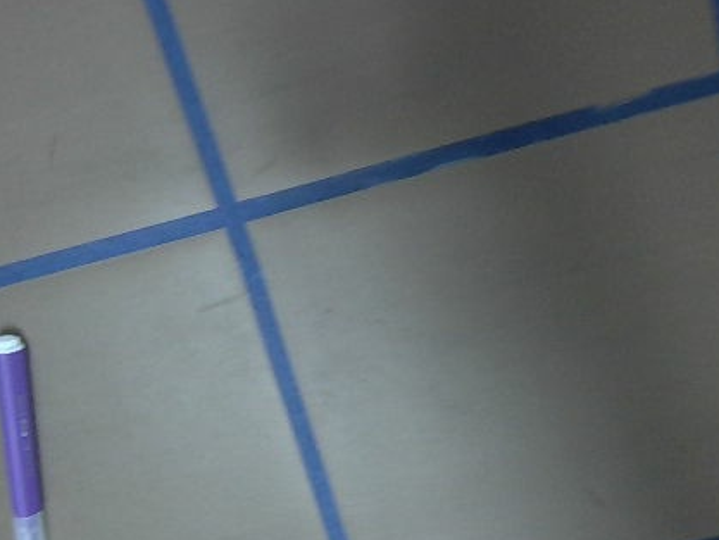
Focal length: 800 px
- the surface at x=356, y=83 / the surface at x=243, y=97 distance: 51 millimeters
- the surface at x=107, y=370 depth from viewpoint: 395 millimeters
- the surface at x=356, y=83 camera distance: 368 millimeters
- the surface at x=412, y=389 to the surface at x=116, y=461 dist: 160 millimeters
